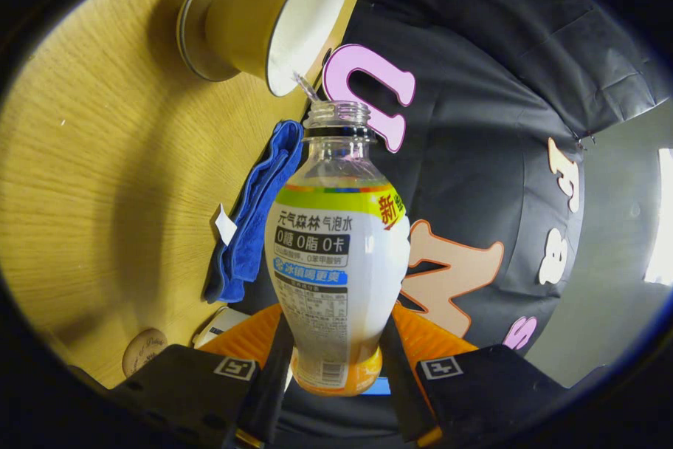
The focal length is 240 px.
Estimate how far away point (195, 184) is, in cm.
20.3
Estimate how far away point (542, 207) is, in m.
0.675
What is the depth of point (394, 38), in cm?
64.9
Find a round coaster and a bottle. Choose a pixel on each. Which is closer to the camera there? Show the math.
Round coaster: at (212, 69), depth ≈ 10.1 cm
Bottle: at (337, 221), depth ≈ 7.5 cm
Comparison: 7.5 < 10.1
Closer: bottle
